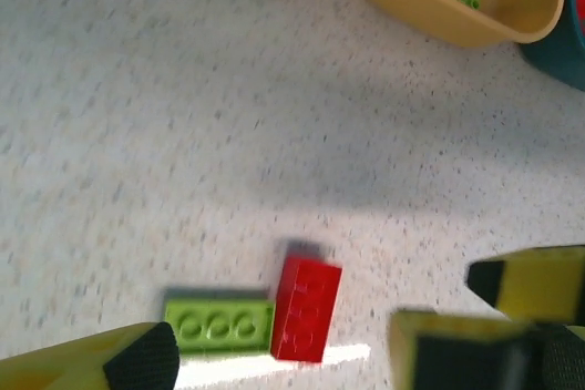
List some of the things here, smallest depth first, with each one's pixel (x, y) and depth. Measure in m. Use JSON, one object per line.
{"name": "green toy brick", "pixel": [199, 326], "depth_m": 0.247}
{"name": "red toy brick", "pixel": [307, 289], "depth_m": 0.268}

